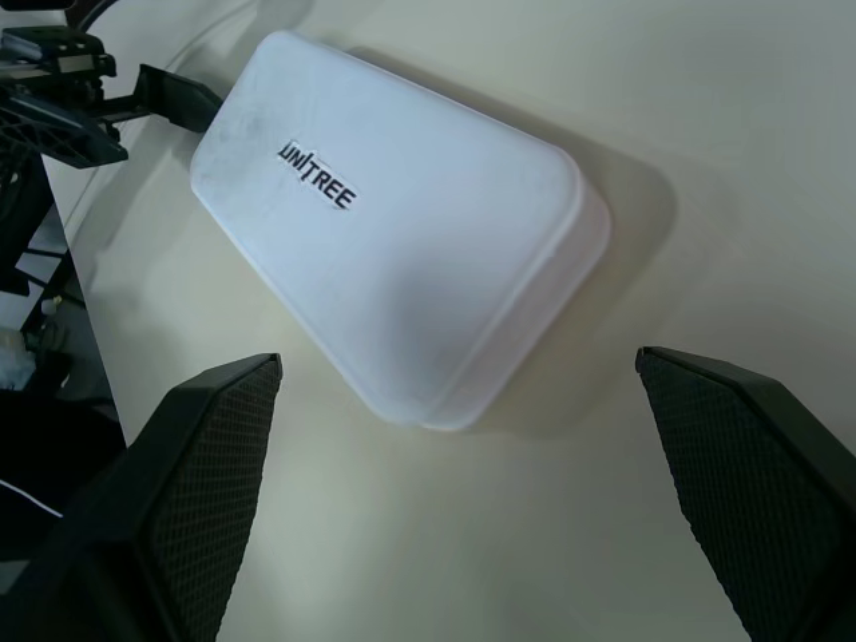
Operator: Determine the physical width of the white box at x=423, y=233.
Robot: 80mm
